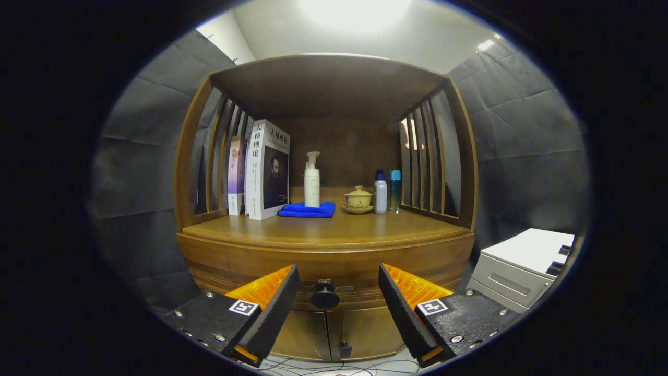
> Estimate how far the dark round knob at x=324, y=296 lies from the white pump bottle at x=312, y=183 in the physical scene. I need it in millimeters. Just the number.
345
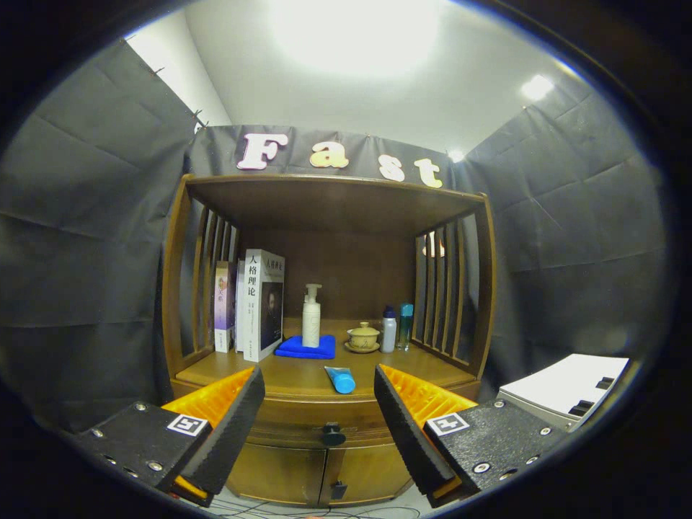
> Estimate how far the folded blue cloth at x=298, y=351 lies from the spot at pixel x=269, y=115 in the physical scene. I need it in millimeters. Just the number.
2340
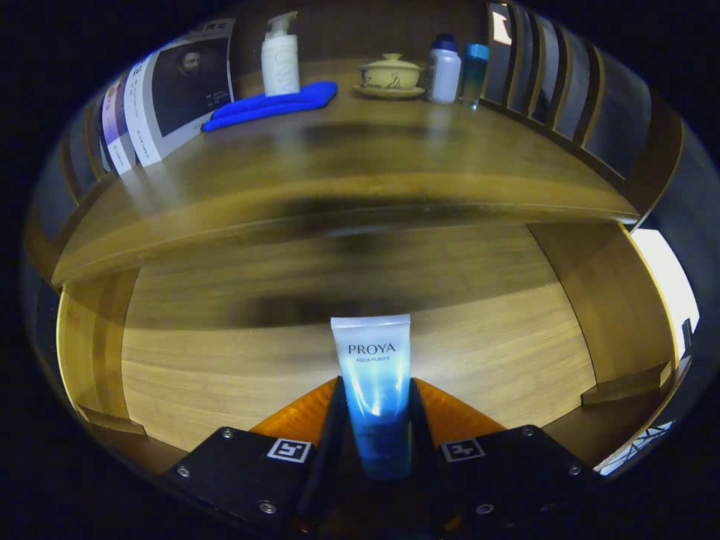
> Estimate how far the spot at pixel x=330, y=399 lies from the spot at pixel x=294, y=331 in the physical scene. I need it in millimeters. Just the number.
80
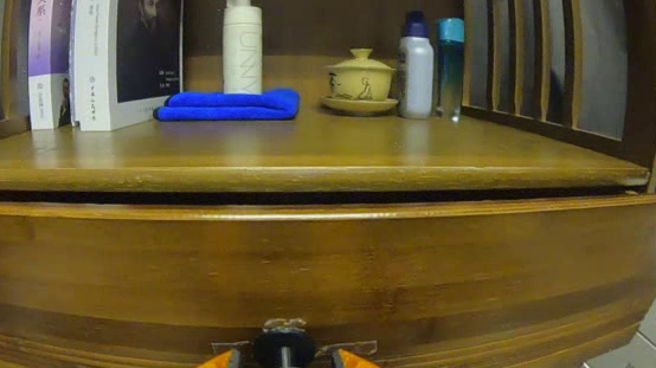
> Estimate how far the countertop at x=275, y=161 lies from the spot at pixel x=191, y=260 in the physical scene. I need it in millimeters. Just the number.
78
